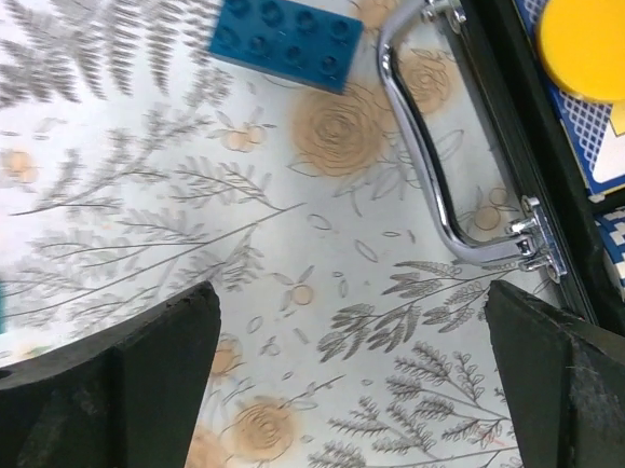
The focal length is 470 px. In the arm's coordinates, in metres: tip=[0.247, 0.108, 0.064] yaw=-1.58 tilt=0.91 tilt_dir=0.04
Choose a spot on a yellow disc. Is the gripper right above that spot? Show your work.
Yellow disc: at (609, 25)
Spot straight below the gripper: (362, 279)
Offset right in the picture ≈ 0.091 m
Offset up in the picture ≈ 0.094 m
Picture right, in the arm's axes = (cos(yaw), sin(yaw)) = (cos(-1.58), sin(-1.58)) = (-0.009, -1.000)
Picture up, in the arm's axes = (-sin(yaw), cos(yaw)) = (1.000, -0.009)
Move = offset right * picture right + offset up * picture up = 0.091 * (-0.009, -1.000) + 0.094 * (1.000, -0.009) = (0.093, -0.092) m
New position = tip + move = (0.247, 0.108) + (0.093, -0.092) = (0.340, 0.016) m
Length of the move = sqrt(0.093^2 + (-0.092)^2) = 0.131 m
Lined up (within 0.02 m)? 0.131 >= 0.02, so no
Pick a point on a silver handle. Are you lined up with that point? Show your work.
Silver handle: at (494, 248)
Spot straight below the gripper: (362, 279)
Offset right in the picture ≈ 0.059 m
Offset up in the picture ≈ 0.015 m
Picture right, in the arm's axes = (cos(yaw), sin(yaw)) = (cos(-1.58), sin(-1.58)) = (-0.009, -1.000)
Picture up, in the arm's axes = (-sin(yaw), cos(yaw)) = (1.000, -0.009)
Move = offset right * picture right + offset up * picture up = 0.059 * (-0.009, -1.000) + 0.015 * (1.000, -0.009) = (0.014, -0.059) m
New position = tip + move = (0.247, 0.108) + (0.014, -0.059) = (0.261, 0.049) m
Length of the move = sqrt(0.014^2 + (-0.059)^2) = 0.061 m
Lined up (within 0.02 m)? 0.061 >= 0.02, so no
